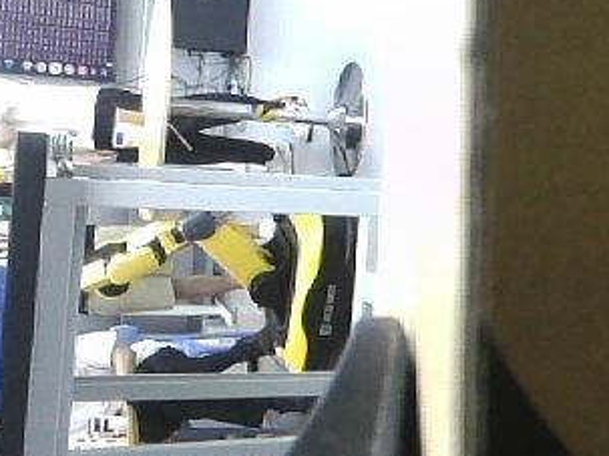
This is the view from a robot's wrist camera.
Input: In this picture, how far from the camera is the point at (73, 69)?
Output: 18.4ft
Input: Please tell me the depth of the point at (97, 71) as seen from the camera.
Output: 18.5ft
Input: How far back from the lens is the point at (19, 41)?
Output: 18.1ft
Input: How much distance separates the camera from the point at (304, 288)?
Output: 16.0ft
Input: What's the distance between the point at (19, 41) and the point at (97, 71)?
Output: 1.4ft
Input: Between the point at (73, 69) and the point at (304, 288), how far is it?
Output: 6.1ft
